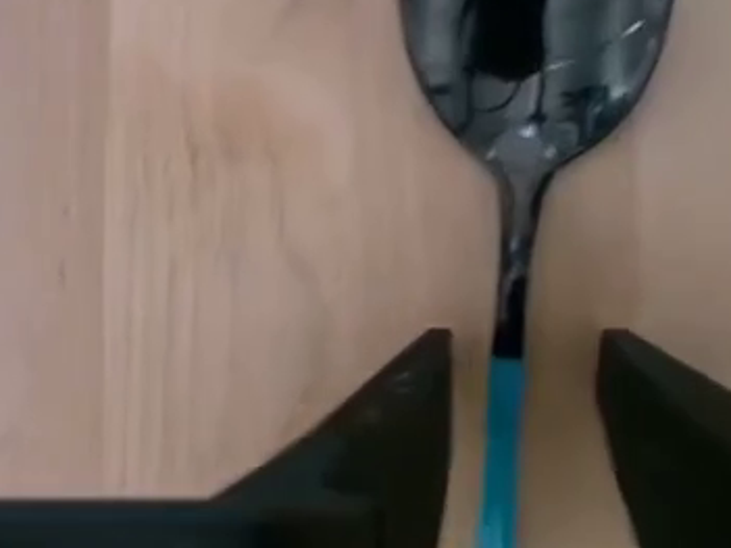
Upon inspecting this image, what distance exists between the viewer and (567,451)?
80mm

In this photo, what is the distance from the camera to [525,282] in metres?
0.077

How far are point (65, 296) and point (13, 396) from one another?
15 millimetres

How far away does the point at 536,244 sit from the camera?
78mm

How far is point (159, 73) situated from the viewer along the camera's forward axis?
89 mm

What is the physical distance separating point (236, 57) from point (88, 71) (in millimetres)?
20

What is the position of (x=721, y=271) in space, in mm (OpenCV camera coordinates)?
(40, 0, 72)

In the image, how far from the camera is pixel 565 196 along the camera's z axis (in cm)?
7.7

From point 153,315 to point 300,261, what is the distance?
20 mm

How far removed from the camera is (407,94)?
8.0cm

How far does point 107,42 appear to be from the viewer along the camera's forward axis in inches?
3.56

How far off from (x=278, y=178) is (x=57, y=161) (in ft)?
0.098

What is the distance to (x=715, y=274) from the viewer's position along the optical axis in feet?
0.235

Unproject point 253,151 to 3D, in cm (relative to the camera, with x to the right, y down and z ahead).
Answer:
(-1.4, -1.5, 8.7)

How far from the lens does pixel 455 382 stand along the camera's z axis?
82mm

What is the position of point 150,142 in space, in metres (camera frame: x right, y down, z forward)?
(-0.026, -0.017, 0.089)

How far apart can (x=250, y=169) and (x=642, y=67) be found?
0.161 ft
